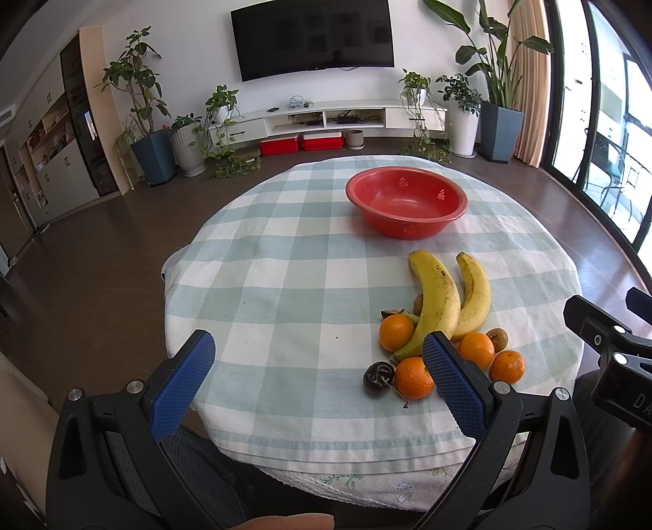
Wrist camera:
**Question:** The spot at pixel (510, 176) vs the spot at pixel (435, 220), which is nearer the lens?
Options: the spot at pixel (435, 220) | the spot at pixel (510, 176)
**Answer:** the spot at pixel (435, 220)

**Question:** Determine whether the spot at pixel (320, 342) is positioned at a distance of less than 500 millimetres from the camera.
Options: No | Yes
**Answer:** Yes

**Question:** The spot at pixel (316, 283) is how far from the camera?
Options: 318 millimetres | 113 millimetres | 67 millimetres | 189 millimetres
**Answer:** 318 millimetres

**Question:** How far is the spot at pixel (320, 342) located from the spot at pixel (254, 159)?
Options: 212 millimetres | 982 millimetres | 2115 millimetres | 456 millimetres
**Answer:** 2115 millimetres

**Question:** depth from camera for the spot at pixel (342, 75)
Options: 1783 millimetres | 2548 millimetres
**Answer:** 1783 millimetres

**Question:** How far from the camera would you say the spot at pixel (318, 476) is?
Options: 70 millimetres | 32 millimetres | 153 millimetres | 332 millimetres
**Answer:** 153 millimetres

